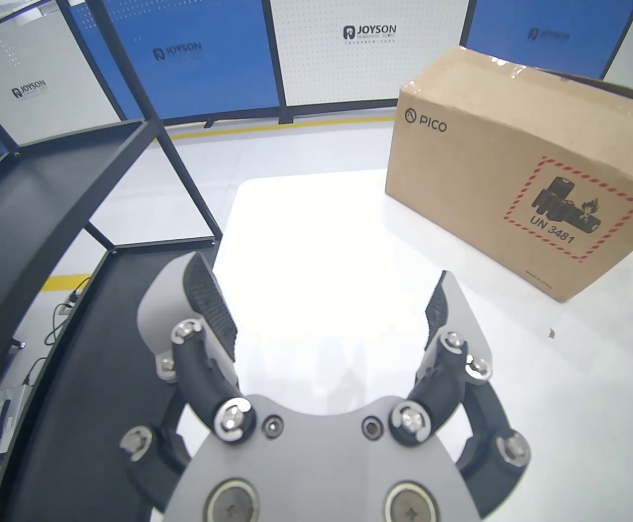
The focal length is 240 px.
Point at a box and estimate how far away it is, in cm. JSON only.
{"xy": [517, 158], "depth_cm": 23.9}
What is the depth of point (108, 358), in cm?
51.0
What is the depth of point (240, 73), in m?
1.918
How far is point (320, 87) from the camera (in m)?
2.027
